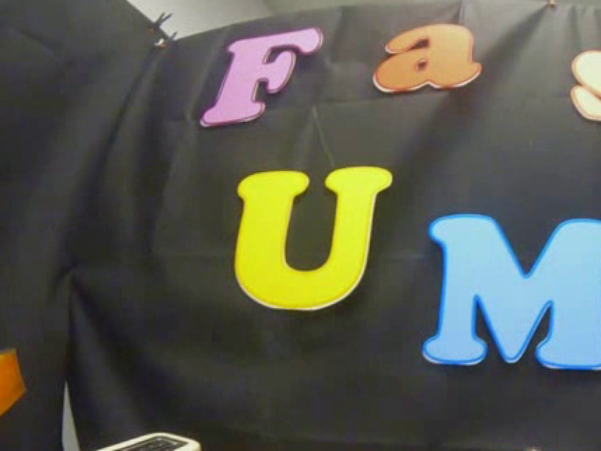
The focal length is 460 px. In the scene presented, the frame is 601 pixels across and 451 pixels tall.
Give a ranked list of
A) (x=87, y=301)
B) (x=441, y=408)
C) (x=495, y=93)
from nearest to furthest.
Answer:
(x=441, y=408) → (x=495, y=93) → (x=87, y=301)

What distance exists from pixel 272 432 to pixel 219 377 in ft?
0.558

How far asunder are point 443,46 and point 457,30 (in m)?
0.078

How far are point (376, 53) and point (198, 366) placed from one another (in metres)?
0.893

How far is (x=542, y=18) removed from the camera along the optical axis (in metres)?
0.909

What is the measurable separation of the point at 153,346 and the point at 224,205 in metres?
0.385

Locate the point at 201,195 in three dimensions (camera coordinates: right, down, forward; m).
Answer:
(-0.238, -0.088, 1.052)

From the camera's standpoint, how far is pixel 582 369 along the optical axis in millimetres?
591

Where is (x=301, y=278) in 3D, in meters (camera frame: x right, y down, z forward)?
(0.002, 0.113, 0.866)

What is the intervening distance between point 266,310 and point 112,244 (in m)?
0.494

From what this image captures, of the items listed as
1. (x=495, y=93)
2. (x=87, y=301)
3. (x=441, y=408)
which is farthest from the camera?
(x=87, y=301)

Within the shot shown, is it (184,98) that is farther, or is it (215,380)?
(184,98)

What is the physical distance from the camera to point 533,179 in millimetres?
752

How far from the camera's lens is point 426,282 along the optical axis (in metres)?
0.768

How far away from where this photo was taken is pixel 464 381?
0.677 meters

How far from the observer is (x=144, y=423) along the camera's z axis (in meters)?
0.920

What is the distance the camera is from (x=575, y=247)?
2.204 feet

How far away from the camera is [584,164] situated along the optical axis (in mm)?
721

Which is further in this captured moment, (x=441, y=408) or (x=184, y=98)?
(x=184, y=98)

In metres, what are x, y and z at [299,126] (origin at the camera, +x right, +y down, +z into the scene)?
(-0.017, -0.255, 1.021)

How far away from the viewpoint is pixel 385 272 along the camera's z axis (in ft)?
2.651

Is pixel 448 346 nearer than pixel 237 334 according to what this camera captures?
Yes

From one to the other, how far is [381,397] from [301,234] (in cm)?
38.9
